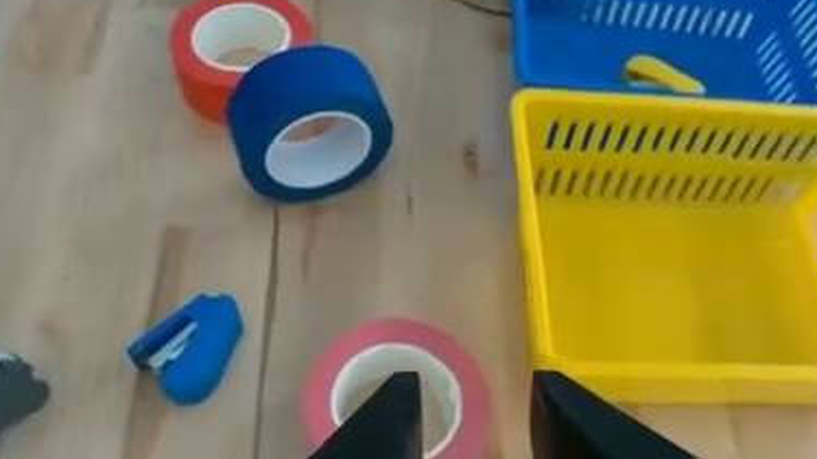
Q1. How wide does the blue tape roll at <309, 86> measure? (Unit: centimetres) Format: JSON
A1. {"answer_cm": 5.7}

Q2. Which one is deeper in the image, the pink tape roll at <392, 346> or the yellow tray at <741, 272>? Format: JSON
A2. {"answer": "yellow tray"}

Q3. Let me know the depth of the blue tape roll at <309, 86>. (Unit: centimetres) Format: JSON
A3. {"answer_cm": 25.3}

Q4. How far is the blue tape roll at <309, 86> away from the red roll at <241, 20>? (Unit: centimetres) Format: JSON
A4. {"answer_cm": 9.3}

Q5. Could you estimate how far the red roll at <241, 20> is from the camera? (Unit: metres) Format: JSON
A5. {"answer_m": 0.320}

